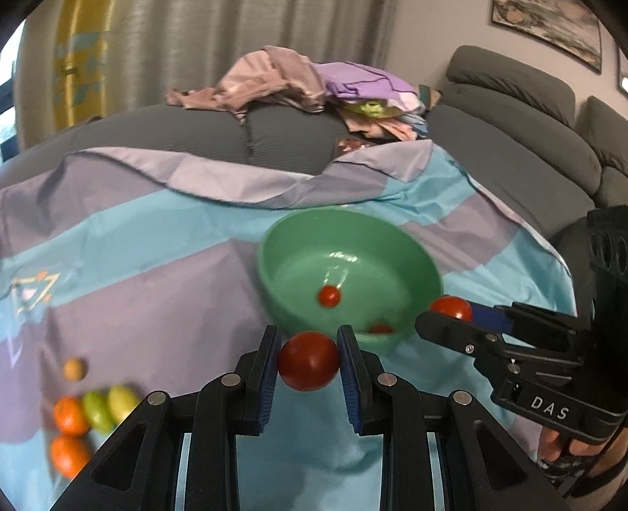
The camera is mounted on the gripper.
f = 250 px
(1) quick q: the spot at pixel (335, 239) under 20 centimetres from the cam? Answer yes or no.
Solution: No
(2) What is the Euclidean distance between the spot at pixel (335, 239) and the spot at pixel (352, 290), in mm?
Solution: 75 millimetres
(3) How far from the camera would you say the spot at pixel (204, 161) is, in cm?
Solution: 43.9 centimetres
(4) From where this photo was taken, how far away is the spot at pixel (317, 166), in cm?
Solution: 60.8 centimetres
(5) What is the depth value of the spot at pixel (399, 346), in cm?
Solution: 27.0 centimetres
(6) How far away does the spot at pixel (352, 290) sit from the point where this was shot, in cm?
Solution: 33.4 centimetres
